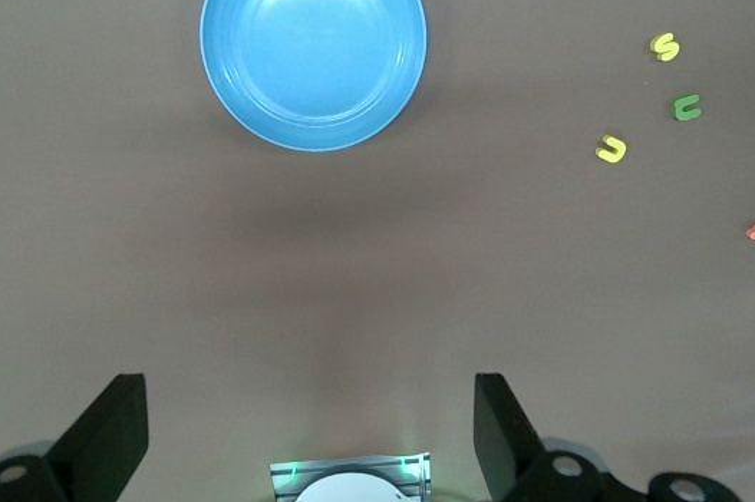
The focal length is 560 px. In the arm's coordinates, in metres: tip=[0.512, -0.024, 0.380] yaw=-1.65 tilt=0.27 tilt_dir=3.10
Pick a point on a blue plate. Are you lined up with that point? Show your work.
Blue plate: pixel (312, 25)
Going straight down, the gripper lands at: (331, 98)
Offset right in the image ~ -0.015 m
Offset up in the image ~ 0.067 m
Image right, in the arm's axes = (cos(yaw), sin(yaw)) = (cos(-1.65), sin(-1.65)) = (-0.079, -0.997)
Image up, in the arm's axes = (-sin(yaw), cos(yaw)) = (0.997, -0.079)
Move = offset right * image right + offset up * image up = -0.015 * (-0.079, -0.997) + 0.067 * (0.997, -0.079) = (0.068, 0.010) m
Goal = tip + move = (0.512, -0.024) + (0.068, 0.010) = (0.580, -0.014) m
Distance to move = sqrt(0.068**2 + 0.010**2) = 0.069 m
Lined up (within 0.02 m)? 0.069 >= 0.02, so no
